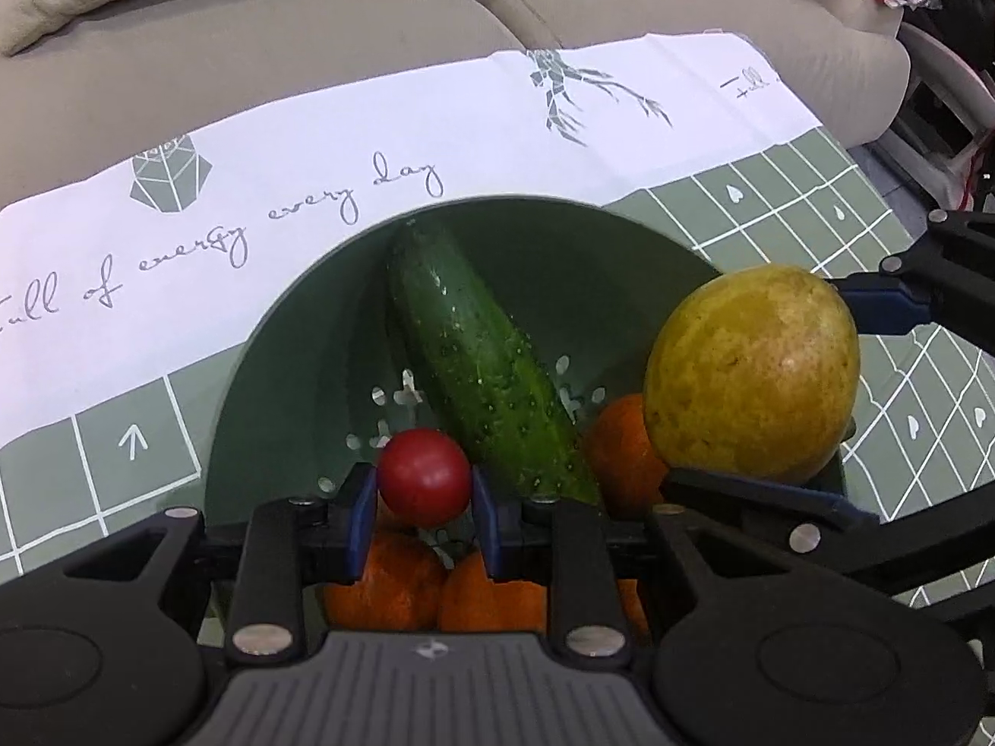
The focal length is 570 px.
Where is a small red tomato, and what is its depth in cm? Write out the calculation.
Pixel: (424, 478)
Edge pixels: (401, 432), (447, 523)
Size in pixels = sqrt((447 - 401)^2 + (523 - 432)^2) = 102 px
True size: about 2.8 cm
Distance from the camera = focal length * true size / size in pixels = 570 * 2.8 / 102 = 15.6 cm
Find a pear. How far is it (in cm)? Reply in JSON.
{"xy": [751, 372], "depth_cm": 12.0}
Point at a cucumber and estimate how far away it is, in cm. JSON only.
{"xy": [481, 372], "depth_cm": 16.6}
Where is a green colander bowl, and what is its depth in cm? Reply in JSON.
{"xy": [292, 365], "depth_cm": 17.3}
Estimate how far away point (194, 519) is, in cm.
9.1
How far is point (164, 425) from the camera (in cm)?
22.0
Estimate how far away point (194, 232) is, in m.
0.27
